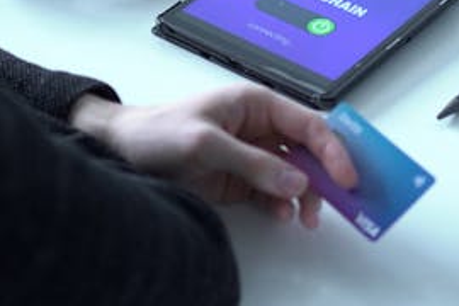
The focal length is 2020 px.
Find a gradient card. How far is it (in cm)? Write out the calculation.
Location: (373, 170)
Edges: (327, 123), (405, 211)
Apparent size = √((405 − 327)² + (211 − 123)²) = 118 px
True size ≈ 6.3 cm
Depth = focal length × true size / apparent size = 2020 × 6.3 / 118 = 107.8 cm
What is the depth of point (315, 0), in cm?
123.7
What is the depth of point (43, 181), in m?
0.97
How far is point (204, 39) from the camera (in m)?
1.21
